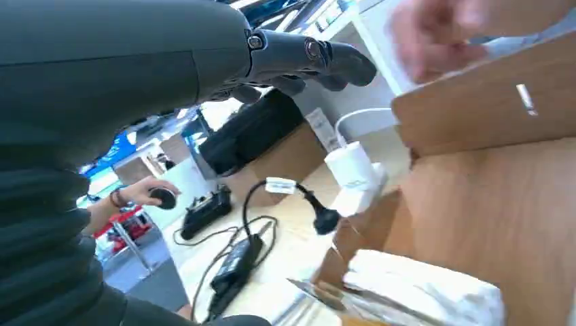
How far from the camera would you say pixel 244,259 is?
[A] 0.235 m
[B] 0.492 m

[B]

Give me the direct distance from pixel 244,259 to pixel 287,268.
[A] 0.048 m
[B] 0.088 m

[B]

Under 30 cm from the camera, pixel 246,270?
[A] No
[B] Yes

[A]

